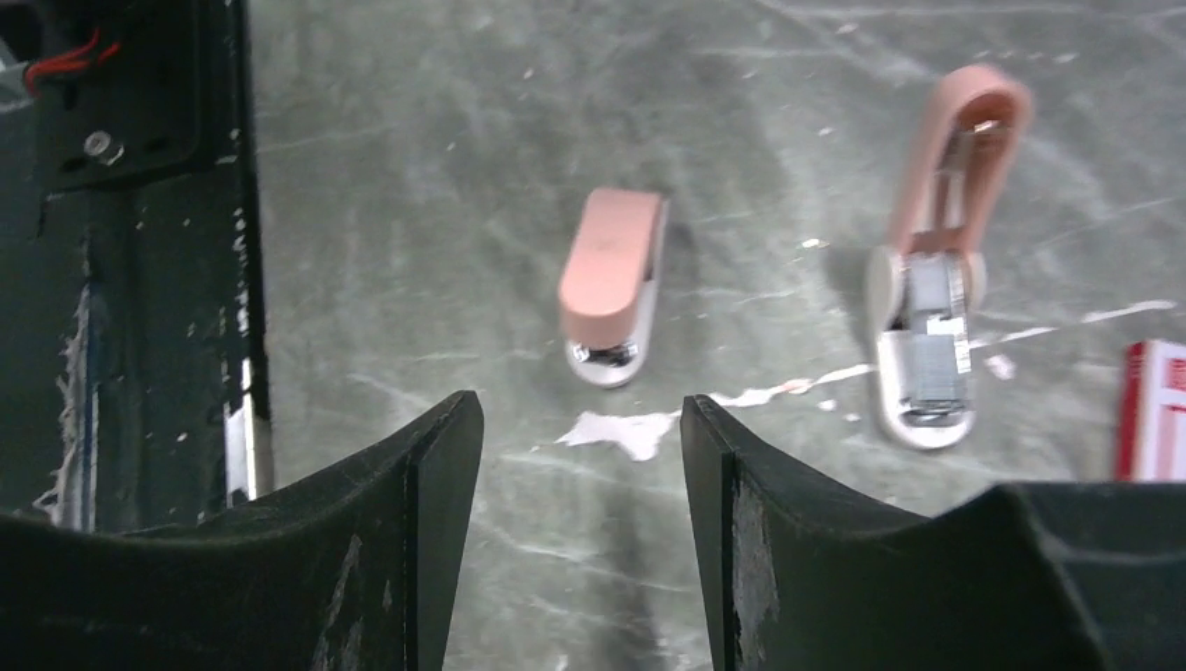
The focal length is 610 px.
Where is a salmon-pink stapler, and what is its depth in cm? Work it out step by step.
Position in the image: (925, 278)
Edges: (902, 442), (973, 66)
Span in pixels = sqrt((973 - 902)^2 + (442 - 66)^2) = 383 px
Real span: about 11.2 cm
Distance = focal length * real span / span in pixels = 610 * 11.2 / 383 = 17.8 cm
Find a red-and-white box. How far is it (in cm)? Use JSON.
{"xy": [1150, 460], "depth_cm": 18.2}
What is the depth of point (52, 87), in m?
0.255
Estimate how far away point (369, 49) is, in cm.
26.0
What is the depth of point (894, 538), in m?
0.042
